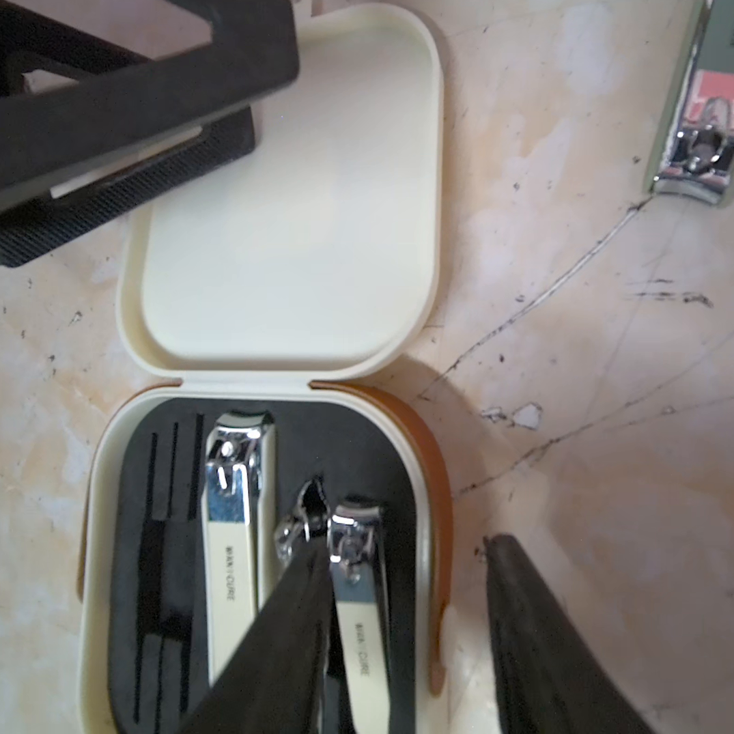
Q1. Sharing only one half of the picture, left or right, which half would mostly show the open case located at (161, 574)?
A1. left

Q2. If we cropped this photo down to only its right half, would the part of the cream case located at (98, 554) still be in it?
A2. no

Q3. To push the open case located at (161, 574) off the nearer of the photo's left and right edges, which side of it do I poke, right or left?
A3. right

